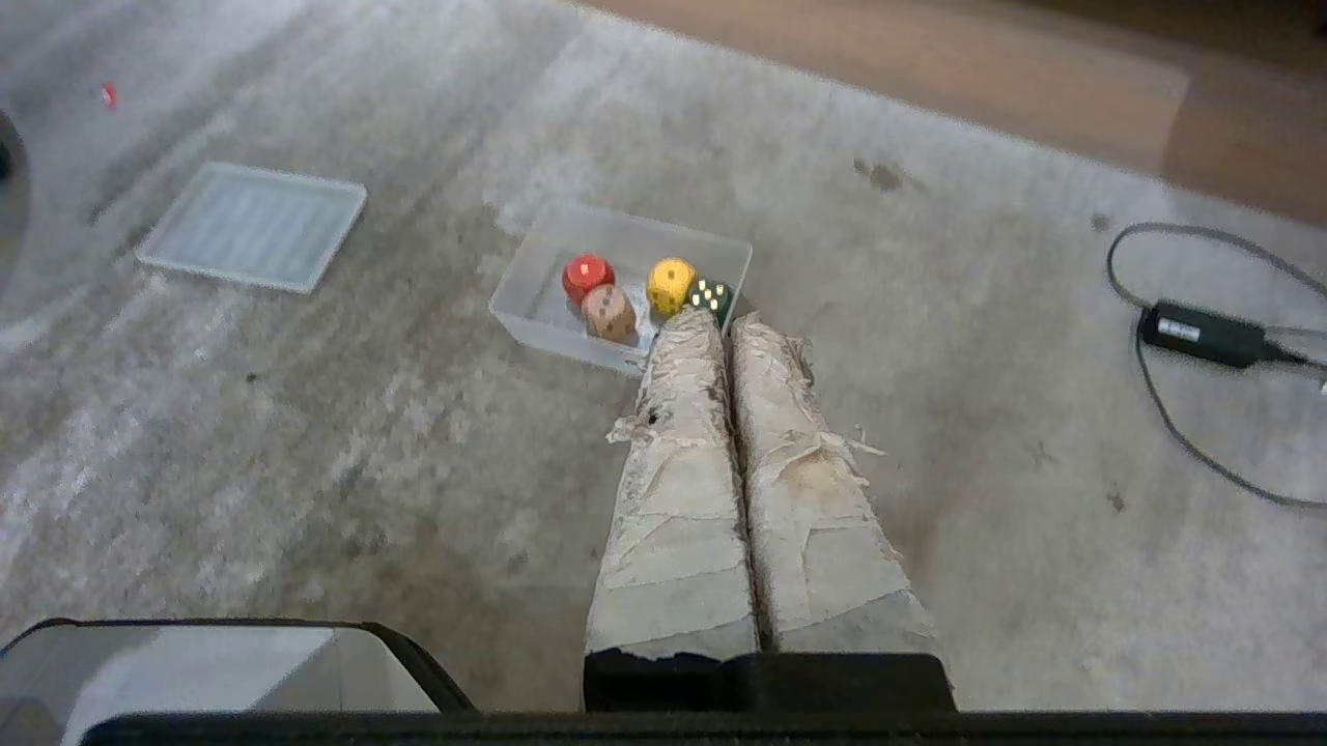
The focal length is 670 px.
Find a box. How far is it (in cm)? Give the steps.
Location: (535, 284)
Endpoints: (600, 366), (636, 216)
Span in pixels = √((636 - 600)² + (366 - 216)²) = 154 px
Actual span ≈ 18.8 cm
Distance from the camera = focal length · actual span / span in pixels = 670 · 18.8 / 154 = 81.8 cm
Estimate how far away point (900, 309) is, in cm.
80.9
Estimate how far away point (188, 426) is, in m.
0.783
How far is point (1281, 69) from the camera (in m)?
0.977
